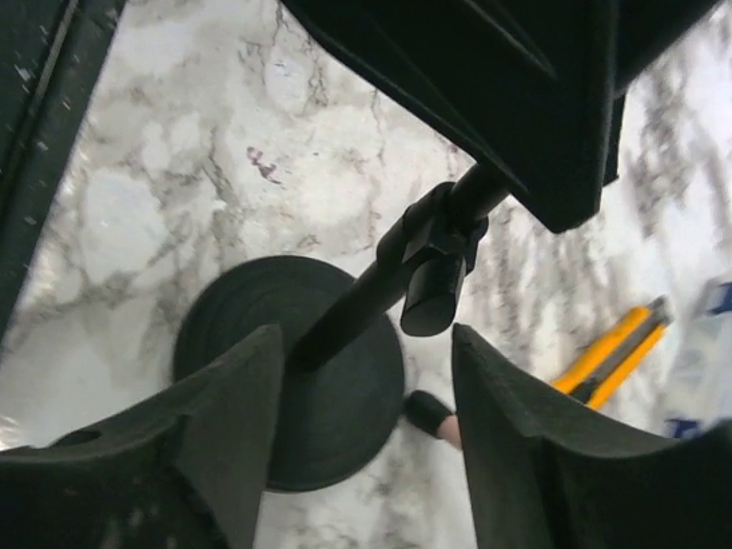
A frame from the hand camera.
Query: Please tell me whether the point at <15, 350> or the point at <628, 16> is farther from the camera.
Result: the point at <15, 350>
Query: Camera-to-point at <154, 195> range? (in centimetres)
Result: around 26.9 centimeters
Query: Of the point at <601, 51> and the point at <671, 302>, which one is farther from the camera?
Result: the point at <671, 302>
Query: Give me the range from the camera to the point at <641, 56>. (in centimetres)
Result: around 9.4 centimeters
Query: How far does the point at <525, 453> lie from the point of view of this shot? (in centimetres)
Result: around 7.1 centimeters
